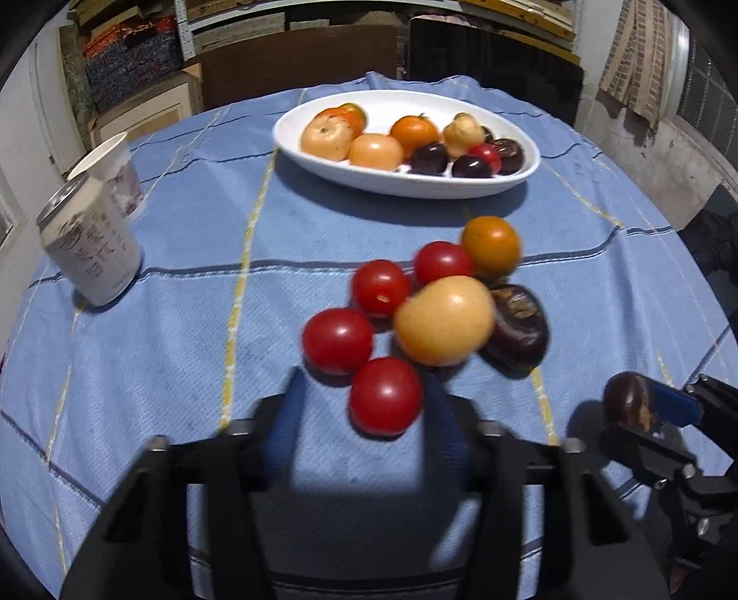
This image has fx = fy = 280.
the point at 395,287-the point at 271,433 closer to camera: point at 271,433
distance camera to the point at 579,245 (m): 0.183
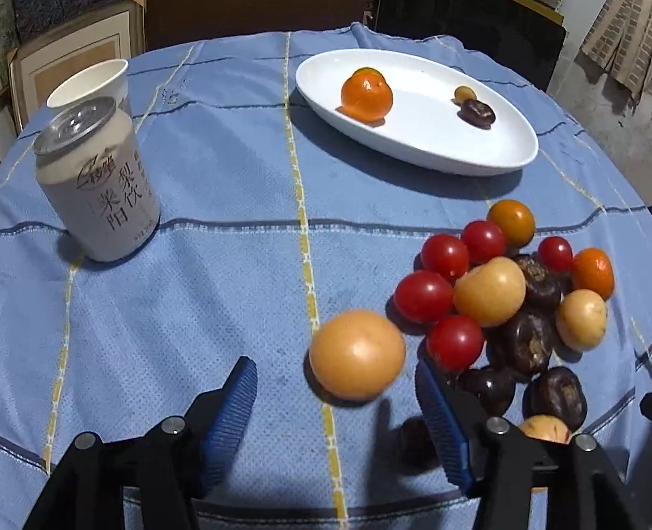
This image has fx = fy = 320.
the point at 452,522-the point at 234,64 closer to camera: point at 452,522
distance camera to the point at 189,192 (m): 0.210
